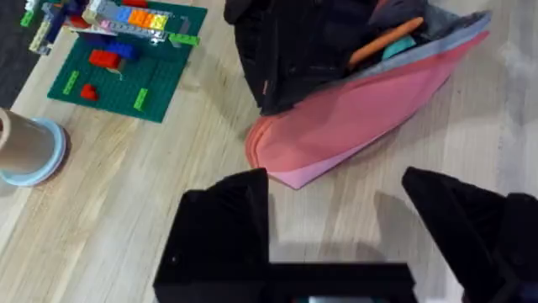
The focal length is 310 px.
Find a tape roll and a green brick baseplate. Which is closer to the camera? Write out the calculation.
Tape roll: pixel (25, 146), depth: about 30.6 cm
Green brick baseplate: pixel (127, 71), depth: about 36.9 cm
Compare the depths: 30.6 < 36.9
Closer to the camera: tape roll
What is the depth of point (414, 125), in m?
0.30
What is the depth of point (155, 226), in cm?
30.8
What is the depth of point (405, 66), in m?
0.23
